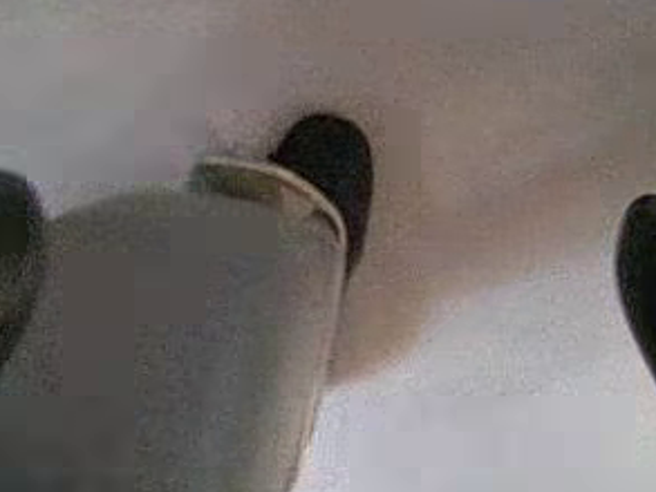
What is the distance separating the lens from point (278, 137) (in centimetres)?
62.3

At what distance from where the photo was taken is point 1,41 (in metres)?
0.60

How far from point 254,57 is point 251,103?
3.2 centimetres

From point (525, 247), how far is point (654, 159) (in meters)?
0.11

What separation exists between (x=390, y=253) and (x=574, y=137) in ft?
0.49

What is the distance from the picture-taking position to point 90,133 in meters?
0.61

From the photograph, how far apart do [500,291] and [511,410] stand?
0.09m

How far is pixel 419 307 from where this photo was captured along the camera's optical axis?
0.65m

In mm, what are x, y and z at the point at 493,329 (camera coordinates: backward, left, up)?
(-652, -115, -57)

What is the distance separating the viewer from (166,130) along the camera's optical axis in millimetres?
618

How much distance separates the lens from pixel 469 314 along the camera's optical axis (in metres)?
0.65

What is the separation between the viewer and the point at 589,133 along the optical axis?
0.63 meters

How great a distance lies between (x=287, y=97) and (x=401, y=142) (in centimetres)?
8.5

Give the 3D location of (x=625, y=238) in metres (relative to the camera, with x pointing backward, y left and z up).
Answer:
(-0.103, -0.033, 0.001)

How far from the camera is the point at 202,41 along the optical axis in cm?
60.7

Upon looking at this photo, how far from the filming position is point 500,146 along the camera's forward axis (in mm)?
630

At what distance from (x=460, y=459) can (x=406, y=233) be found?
166 millimetres

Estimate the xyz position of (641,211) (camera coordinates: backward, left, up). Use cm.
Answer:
(-10.1, -3.4, 0.4)
